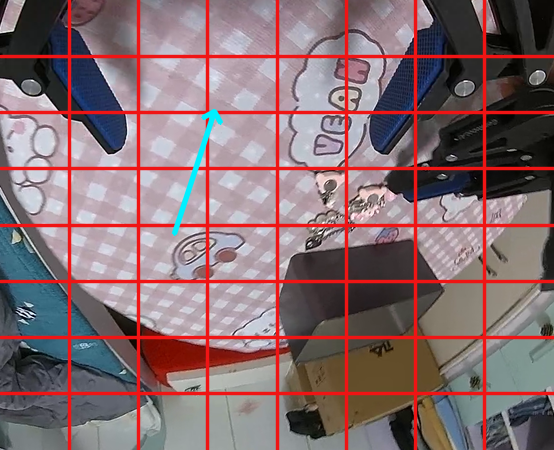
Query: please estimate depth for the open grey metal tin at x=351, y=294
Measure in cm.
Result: About 24 cm.
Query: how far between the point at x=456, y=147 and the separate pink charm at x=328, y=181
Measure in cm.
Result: About 9 cm.
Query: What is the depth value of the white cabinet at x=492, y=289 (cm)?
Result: About 77 cm.
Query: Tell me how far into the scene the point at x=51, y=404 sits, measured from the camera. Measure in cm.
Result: About 83 cm.
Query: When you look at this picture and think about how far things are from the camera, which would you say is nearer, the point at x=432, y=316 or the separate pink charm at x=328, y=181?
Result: The separate pink charm at x=328, y=181.
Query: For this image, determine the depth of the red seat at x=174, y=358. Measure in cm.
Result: About 129 cm.
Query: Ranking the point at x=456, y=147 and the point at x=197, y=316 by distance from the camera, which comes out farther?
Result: The point at x=197, y=316.
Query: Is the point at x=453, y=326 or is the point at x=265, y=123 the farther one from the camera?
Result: The point at x=453, y=326.
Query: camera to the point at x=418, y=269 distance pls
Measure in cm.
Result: About 27 cm.
